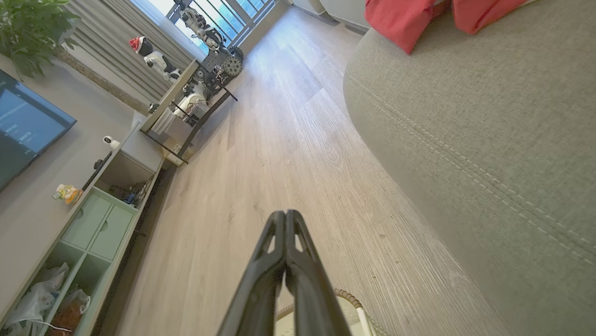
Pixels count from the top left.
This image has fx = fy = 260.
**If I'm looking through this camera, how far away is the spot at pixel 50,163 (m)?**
1.91 metres

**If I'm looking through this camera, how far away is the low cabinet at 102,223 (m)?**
1.54 metres

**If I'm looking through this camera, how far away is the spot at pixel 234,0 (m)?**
3.43 metres

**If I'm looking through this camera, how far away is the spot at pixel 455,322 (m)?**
0.44 metres

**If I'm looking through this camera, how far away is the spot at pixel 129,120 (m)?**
2.82 metres

